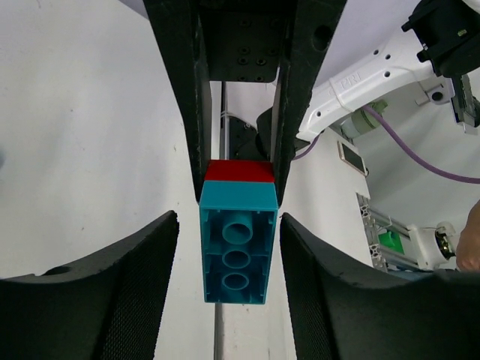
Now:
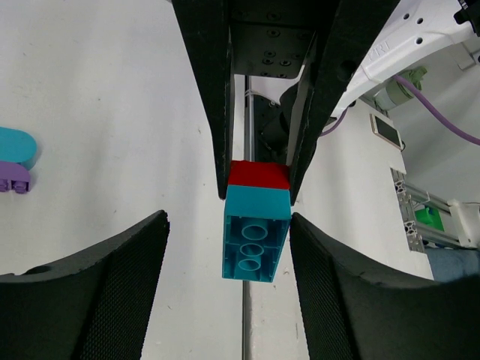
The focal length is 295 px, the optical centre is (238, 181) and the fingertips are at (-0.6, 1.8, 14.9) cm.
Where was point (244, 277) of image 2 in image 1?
[230, 298]
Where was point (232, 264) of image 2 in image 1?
[213, 283]
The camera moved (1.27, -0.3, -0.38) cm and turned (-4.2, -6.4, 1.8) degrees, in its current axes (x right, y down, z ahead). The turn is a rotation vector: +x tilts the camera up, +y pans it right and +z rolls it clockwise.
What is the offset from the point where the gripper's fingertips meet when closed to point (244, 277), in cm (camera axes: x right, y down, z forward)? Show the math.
Match in image 1: (230, 298)
Lens distortion: small
Corrected for the turn = (230, 298) rotated by (4.2, 6.4, -1.8) degrees = (266, 274)
Disparity in x = 266 - 244 = 22 px
Pixels from centre = 266 - 238 = 28 px
Depth = (focal length · move right - pixels from centre · move ahead) / disparity = (295 · 1.27 - 28 · (-0.38)) / 22 = (374.65 - (-10.64)) / 22 = 385.29 / 22 = 17.5 cm
Right of the camera = (x - centre x) · depth / focal length = (244 - 238) · 17.5 / 295 = 0.4 cm
Down from the camera = (y - centre y) · depth / focal length = (277 - 181) · 17.5 / 295 = 5.7 cm
From the fingertips = (right, down, depth) - fingertips = (0.4, 5.7, 17.5) - (-0.6, 1.8, 14.9) = (1.0, 3.9, 2.6) cm
Between the fingers? no
